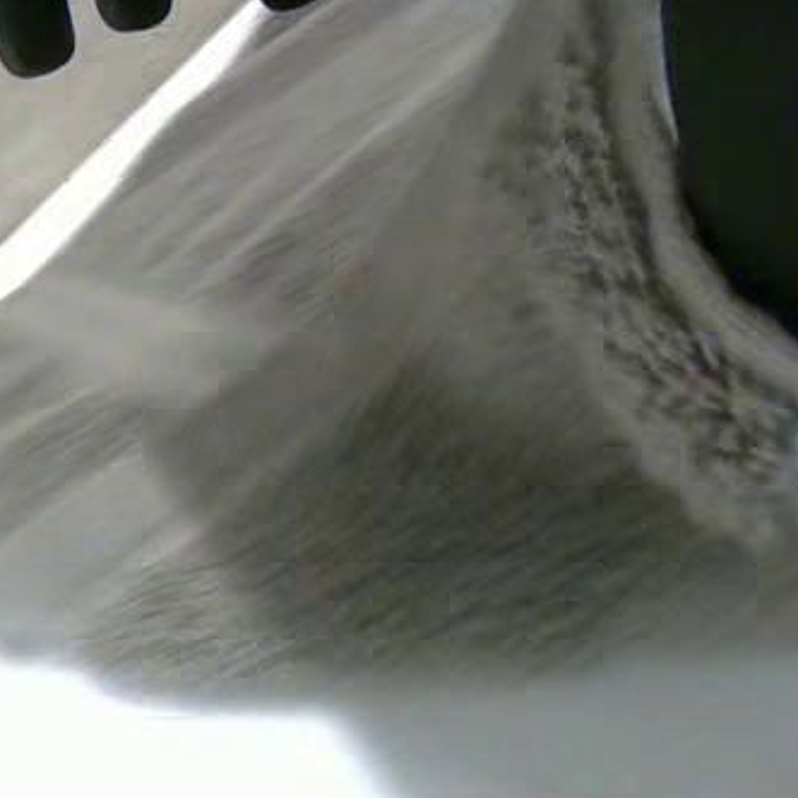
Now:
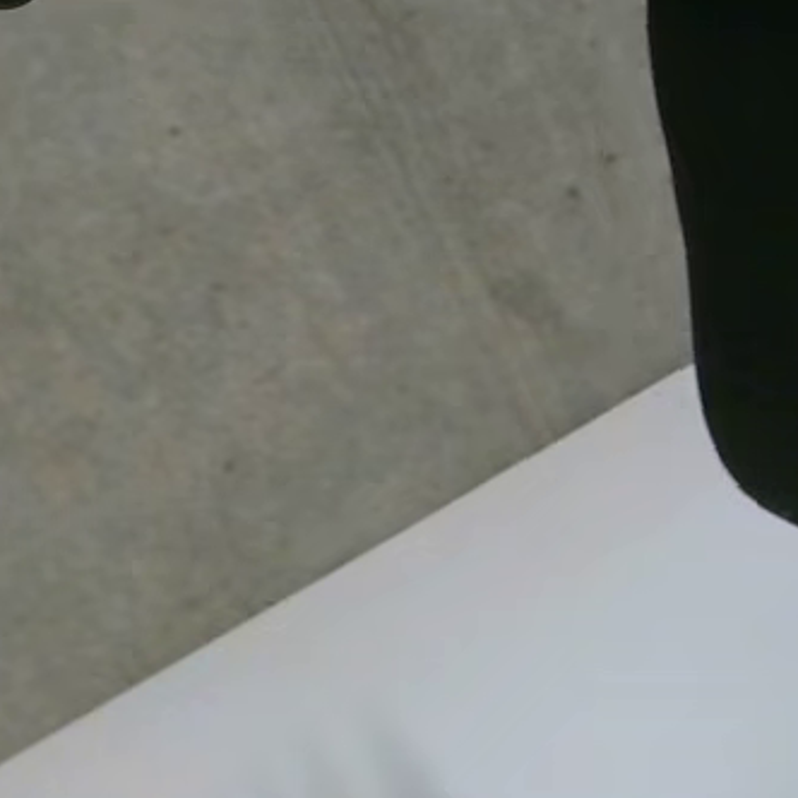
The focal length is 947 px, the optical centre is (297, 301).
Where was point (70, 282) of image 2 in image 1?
out of view
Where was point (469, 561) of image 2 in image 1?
[121, 175]
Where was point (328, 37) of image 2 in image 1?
out of view
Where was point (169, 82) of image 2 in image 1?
out of view
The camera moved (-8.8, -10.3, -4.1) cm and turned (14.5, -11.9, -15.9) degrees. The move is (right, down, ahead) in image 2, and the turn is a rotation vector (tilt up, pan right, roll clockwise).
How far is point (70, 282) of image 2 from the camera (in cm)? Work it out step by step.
Same point in image 1: out of view, so can't triangulate
Estimated depth ≈ 62.1 cm
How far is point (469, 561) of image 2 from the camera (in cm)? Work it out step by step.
Same point in image 1: (121, 175)
Lens distortion: small
Without the rotation = (121, 175) rotated by (-14.5, 11.9, 15.9) degrees = (326, 398)
Disparity in y = 398 − 561 = -163 px
Pixels from centre = 398 − 301 = 97 px
Depth = (focal length × move down − pixels from centre × move ahead) ÷ disparity = (947 × (-10.3) − 97 × (-4.1)) ÷ (-163) = (-9754.1 − (-397.7)) ÷ (-163) = -9356.4 ÷ (-163) = 57.4 cm
